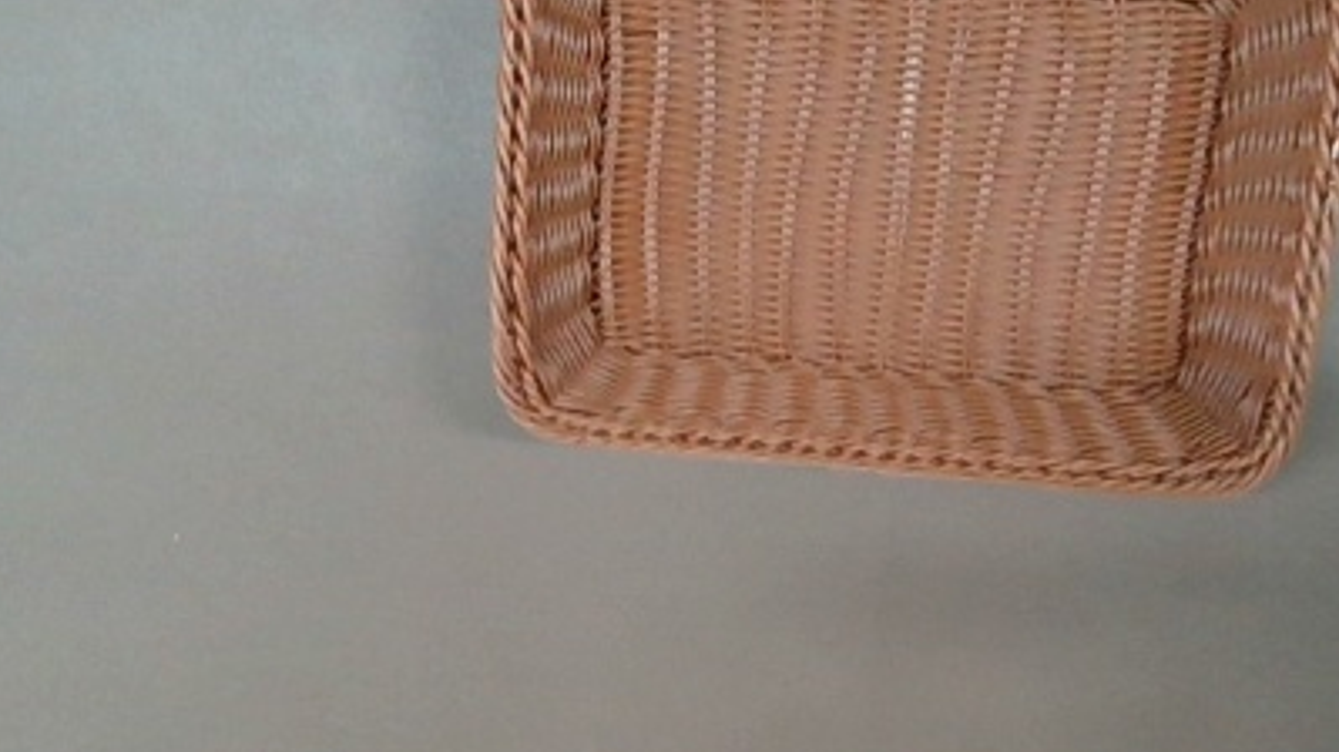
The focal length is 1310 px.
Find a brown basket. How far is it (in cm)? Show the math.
Position in the image: (911, 159)
Opposite edges: (501, 125), (1337, 201)
Size in pixels = sqrt((1337 - 501)^2 + (201 - 125)^2) = 839 px
Actual size ≈ 34.3 cm
Depth = focal length * actual size / size in pixels = 1310 * 34.3 / 839 = 53.6 cm
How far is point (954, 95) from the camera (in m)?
0.581
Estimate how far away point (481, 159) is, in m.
0.596
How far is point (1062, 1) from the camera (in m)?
0.570
